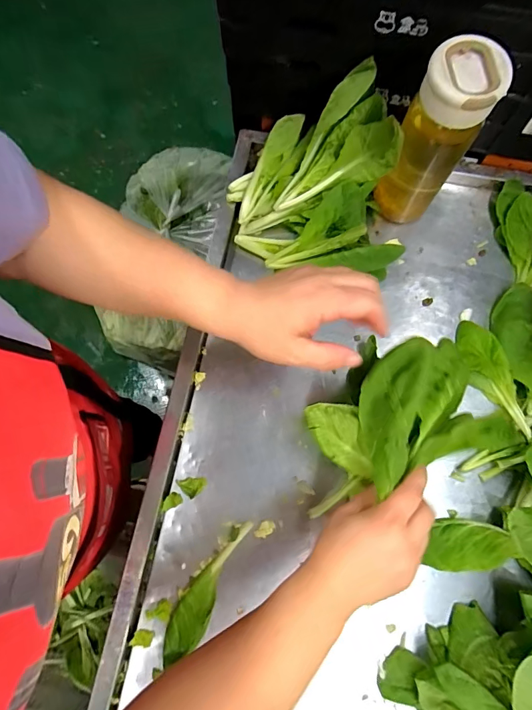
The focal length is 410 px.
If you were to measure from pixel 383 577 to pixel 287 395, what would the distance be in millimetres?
219

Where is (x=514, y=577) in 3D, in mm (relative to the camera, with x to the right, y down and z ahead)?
(273, 244, 447)

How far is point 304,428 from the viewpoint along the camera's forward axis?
1.565 feet

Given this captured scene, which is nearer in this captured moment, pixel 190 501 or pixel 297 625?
pixel 297 625

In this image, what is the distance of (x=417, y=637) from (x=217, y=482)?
26.8 centimetres

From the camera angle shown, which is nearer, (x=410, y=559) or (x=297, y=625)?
(x=297, y=625)

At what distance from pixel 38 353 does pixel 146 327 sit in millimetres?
912

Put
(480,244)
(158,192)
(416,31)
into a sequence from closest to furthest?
(416,31), (480,244), (158,192)

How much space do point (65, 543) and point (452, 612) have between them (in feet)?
1.323

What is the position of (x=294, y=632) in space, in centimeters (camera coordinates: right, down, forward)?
(2.1, 20.3, 29.7)

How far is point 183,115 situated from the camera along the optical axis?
64.48 inches

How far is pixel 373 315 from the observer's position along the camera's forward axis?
31.0 centimetres

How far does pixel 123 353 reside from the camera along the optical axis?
51.19 inches

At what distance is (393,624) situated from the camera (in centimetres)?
44.0

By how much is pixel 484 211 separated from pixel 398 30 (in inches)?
9.91

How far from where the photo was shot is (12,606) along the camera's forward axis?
20.2 cm

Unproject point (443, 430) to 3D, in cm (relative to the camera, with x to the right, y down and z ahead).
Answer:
(17.3, 7.4, 39.7)

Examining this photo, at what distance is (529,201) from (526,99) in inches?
5.05

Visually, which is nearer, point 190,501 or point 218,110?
point 190,501

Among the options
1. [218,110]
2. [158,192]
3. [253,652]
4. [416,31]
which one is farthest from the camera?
[218,110]

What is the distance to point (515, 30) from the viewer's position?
39.8 cm

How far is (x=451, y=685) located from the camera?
38.5cm

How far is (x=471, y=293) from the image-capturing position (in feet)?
1.731
